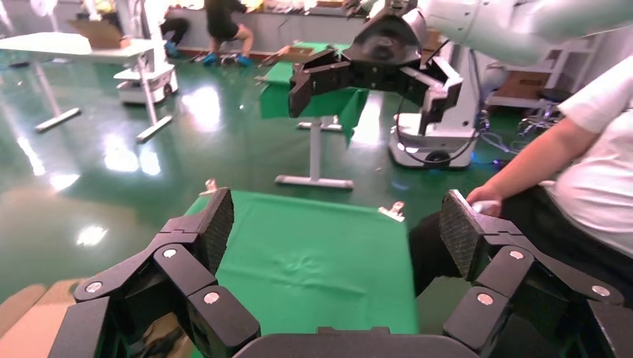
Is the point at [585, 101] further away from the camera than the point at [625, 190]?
Yes.
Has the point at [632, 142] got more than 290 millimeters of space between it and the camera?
Yes.
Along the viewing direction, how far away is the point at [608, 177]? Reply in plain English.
The distance between the lens and the point at [608, 177] is 588 millimeters.
